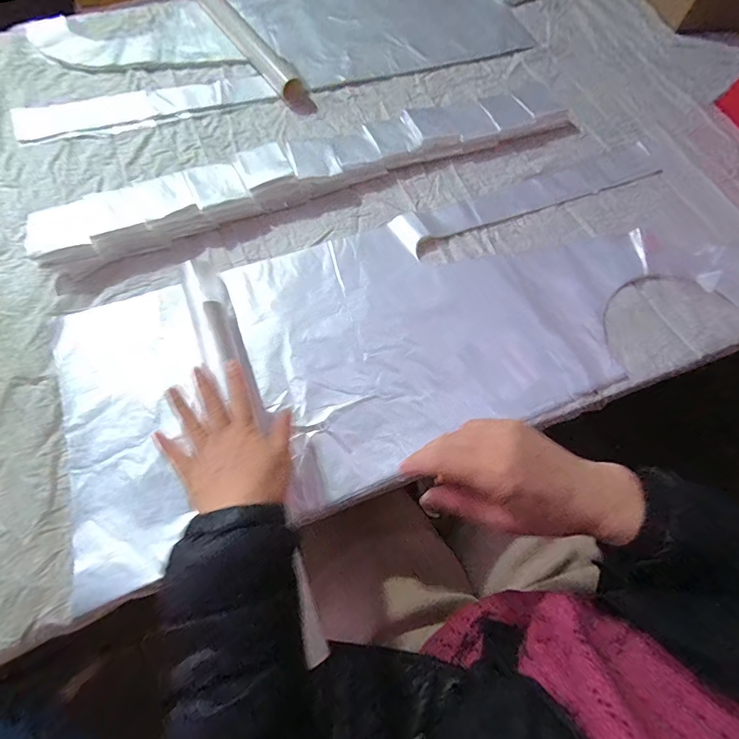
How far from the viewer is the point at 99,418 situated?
0.418 meters

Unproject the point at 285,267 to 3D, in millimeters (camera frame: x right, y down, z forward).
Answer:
(-108, -131, 496)

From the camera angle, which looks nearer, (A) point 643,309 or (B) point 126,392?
(B) point 126,392

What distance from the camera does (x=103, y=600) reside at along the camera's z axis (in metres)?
0.370

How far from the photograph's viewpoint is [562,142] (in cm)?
58.9

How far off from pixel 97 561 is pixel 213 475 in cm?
15.6

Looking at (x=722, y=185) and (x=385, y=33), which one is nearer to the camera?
(x=722, y=185)

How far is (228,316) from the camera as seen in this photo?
45.3 cm

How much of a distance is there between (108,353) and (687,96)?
0.947 metres

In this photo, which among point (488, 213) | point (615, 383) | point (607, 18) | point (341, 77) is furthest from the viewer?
point (607, 18)

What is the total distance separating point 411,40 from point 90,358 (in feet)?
2.357

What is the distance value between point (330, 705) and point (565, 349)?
1.427 feet

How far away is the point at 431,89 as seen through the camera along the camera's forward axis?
626 millimetres

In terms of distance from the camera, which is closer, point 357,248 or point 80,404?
point 80,404

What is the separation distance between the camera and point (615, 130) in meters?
0.612

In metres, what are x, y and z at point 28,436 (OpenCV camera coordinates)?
(-0.344, 0.067, 0.406)

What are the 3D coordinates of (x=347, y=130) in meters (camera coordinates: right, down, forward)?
(-0.033, -0.362, 0.576)

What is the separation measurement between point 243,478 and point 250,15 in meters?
0.787

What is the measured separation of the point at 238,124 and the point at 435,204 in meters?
0.325

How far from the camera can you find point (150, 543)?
1.276 feet

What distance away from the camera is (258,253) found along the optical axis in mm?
504

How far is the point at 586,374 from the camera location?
0.466 meters

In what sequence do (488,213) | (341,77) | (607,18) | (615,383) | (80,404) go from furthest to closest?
(607,18), (341,77), (488,213), (615,383), (80,404)
